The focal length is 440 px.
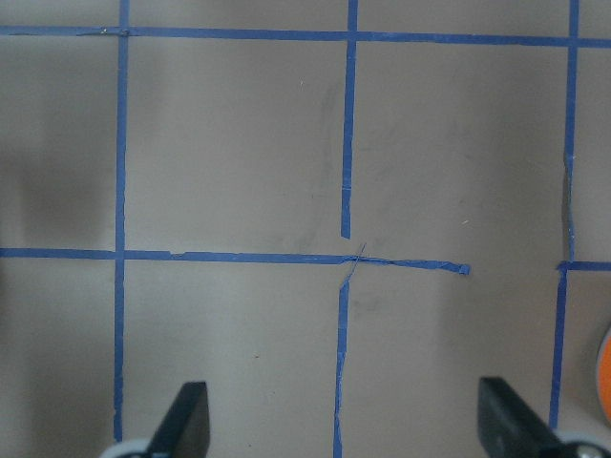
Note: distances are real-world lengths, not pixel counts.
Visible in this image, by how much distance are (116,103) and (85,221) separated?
0.132m

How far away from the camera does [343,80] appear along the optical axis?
47.1 cm

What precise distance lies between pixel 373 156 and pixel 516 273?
0.200 m

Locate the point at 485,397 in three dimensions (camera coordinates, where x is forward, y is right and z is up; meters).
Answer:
(0.140, 0.056, -0.053)

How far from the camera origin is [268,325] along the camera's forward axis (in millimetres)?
485

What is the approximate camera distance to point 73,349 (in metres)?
0.487

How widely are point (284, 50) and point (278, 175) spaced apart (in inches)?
5.20

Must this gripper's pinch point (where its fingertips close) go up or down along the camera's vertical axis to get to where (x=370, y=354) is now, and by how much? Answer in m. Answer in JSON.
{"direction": "down", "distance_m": 0.078}

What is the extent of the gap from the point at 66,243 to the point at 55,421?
0.200 m

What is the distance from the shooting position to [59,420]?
1.612 ft

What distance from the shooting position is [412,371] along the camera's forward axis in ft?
1.597

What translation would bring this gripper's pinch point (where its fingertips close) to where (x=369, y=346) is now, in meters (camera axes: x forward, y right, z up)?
(0.325, 0.057, -0.069)

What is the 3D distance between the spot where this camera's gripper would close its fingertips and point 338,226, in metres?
0.325

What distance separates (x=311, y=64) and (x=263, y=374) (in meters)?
0.340

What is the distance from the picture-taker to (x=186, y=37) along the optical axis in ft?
1.540

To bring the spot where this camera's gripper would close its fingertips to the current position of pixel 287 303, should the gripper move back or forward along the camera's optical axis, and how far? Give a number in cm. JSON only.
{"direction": "forward", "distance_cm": 32.3}

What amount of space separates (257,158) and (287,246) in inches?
3.93

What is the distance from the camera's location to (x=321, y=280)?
1.581 feet

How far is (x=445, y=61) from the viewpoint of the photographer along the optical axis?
46.9cm

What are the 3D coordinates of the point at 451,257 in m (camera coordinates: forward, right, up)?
(0.480, 0.156, -0.029)

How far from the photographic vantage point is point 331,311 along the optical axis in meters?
0.484

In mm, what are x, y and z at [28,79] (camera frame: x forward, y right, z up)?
(472, -298, 162)
